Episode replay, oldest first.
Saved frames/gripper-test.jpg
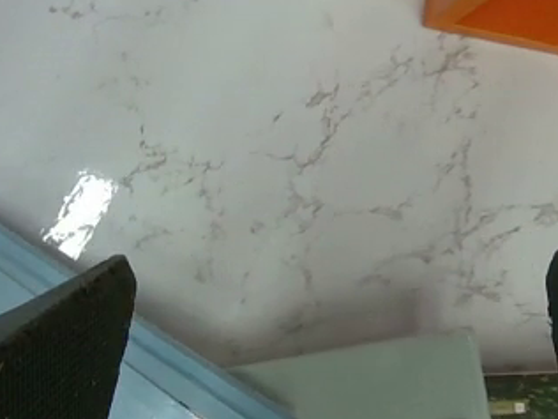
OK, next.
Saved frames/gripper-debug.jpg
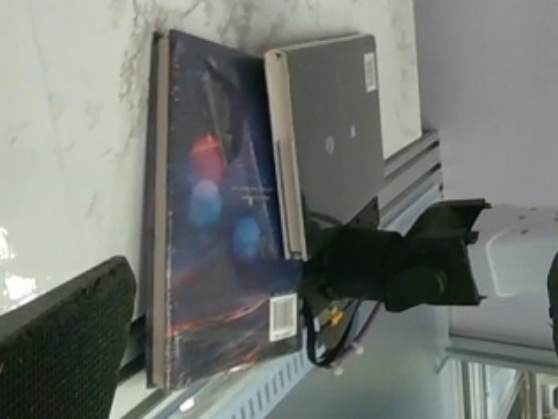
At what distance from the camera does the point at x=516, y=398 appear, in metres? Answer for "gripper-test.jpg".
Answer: 0.319
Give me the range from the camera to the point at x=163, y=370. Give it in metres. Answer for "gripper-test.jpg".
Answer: 0.294
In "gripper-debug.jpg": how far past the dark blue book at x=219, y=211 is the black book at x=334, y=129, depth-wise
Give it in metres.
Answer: 0.098
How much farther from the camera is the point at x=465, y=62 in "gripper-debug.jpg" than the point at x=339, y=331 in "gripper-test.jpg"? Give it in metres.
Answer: 0.468
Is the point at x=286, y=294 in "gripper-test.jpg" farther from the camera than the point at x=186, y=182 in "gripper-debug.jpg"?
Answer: No
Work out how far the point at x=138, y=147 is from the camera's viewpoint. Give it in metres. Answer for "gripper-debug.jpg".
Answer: 0.425
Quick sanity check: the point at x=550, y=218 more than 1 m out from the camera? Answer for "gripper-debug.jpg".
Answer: No
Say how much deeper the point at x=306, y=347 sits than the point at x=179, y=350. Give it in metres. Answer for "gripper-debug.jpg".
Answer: 0.177
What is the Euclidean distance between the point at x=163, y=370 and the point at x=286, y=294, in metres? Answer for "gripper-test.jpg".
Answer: 0.071
